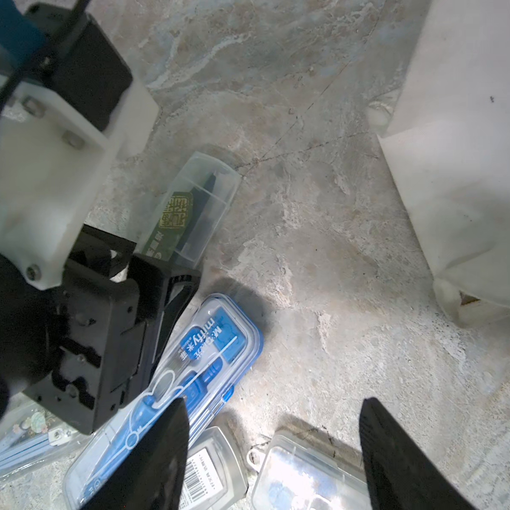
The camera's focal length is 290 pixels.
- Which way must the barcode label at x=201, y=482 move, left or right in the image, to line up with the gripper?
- right
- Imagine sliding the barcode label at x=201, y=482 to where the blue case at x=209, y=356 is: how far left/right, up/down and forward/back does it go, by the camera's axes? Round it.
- right by 1 centimetre, up by 8 centimetres and back by 0 centimetres
